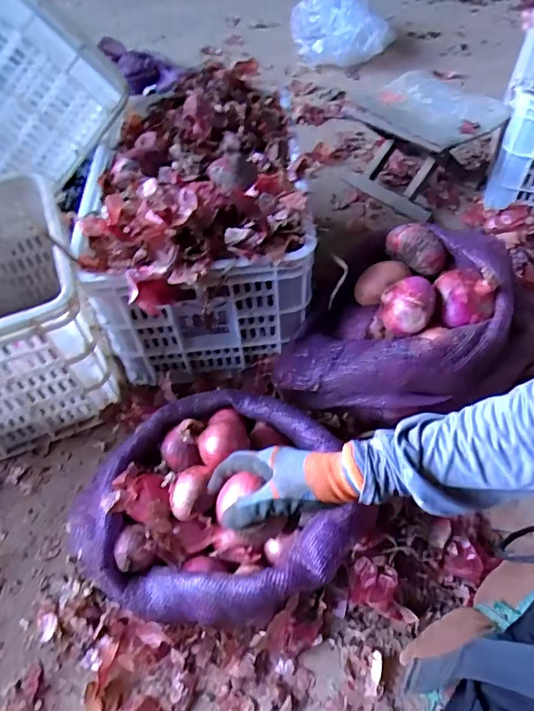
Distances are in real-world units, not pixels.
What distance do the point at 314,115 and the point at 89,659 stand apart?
5.104 feet

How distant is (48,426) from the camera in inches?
32.00

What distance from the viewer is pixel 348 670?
1.957 ft

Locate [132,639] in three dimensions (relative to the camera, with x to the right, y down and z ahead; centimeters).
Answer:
(-17.9, 37.9, 63.0)

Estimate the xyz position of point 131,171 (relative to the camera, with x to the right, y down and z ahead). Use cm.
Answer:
(-21.7, -29.6, 75.8)

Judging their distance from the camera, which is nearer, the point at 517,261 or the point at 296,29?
the point at 517,261

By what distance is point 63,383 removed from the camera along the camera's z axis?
747mm

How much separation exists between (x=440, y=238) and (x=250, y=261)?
318 mm

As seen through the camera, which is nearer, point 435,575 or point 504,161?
point 435,575

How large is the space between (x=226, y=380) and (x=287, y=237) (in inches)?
12.56

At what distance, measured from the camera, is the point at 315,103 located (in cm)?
159.6

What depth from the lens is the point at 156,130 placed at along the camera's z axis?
883 millimetres

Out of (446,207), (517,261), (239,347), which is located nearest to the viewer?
(239,347)

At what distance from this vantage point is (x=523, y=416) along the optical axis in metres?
0.357

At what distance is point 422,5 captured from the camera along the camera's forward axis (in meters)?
2.122

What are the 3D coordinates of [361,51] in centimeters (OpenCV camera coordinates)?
(32.8, -106.1, 164.7)

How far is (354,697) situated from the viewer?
581 millimetres

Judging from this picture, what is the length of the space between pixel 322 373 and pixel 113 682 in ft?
1.625

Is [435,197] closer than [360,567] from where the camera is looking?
No

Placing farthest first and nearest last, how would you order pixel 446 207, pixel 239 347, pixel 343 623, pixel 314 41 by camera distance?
pixel 314 41
pixel 446 207
pixel 239 347
pixel 343 623

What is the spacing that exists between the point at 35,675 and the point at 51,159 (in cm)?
82.0

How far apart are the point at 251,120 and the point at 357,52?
106.5 centimetres

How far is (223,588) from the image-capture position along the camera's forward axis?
569mm
